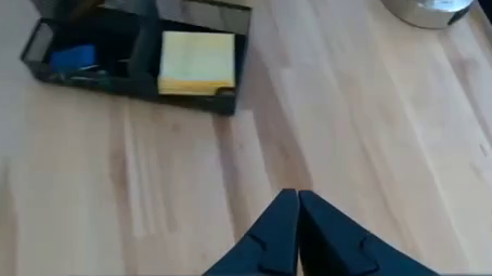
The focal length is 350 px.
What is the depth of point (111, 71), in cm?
34.3
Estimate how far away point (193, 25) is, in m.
0.408
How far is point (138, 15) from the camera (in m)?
0.334
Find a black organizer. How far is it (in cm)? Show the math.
Location: (123, 27)
Edge pixels: (41, 15), (245, 53)
Size in pixels = √((245 − 41)² + (53 − 15)²) = 208 px
Actual size ≈ 20.5 cm
Depth = focal length × actual size ÷ size in pixels = 350 × 20.5 ÷ 208 = 34.5 cm
